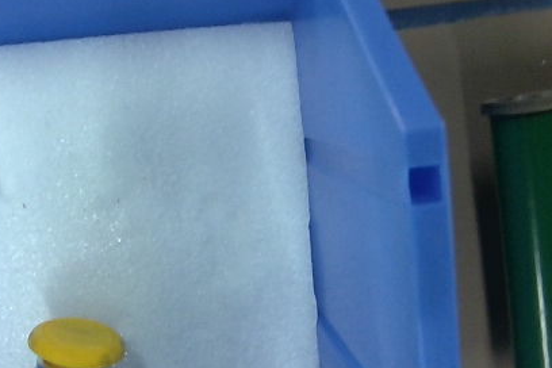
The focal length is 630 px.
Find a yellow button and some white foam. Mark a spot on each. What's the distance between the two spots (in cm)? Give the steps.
Yellow button: at (75, 347), depth ≈ 24.5 cm
White foam: at (110, 179), depth ≈ 26.8 cm
Offset across the image ≈ 6.6 cm
Depth offset = 26.8 - 24.5 = 2.3 cm
Straight-line distance = sqrt(offset across the image^2 + depth offset^2) = sqrt(6.6^2 + 2.3^2) = 7.0 cm
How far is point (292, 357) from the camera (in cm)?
28.1
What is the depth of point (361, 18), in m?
0.192
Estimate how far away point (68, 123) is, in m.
0.265
